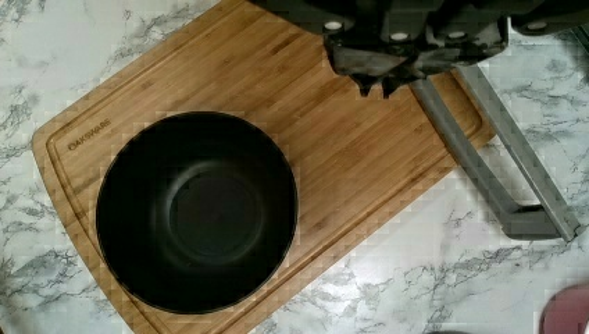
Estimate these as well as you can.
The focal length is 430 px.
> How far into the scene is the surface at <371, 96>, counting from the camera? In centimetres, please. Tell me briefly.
Its depth is about 44.0 centimeters.
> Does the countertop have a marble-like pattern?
Yes, it has grey veins on a white surface.
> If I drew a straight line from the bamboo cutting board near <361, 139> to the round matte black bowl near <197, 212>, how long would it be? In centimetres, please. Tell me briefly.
They're about 17.8 centimeters apart.
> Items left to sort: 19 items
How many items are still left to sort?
19 items.
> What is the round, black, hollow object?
A bowl.
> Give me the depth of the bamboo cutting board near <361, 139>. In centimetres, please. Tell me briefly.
It's 43.2 centimeters away.
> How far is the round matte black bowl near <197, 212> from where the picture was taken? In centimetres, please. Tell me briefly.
Its depth is about 42.2 centimeters.
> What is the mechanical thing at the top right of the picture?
It is the robot's gripper.
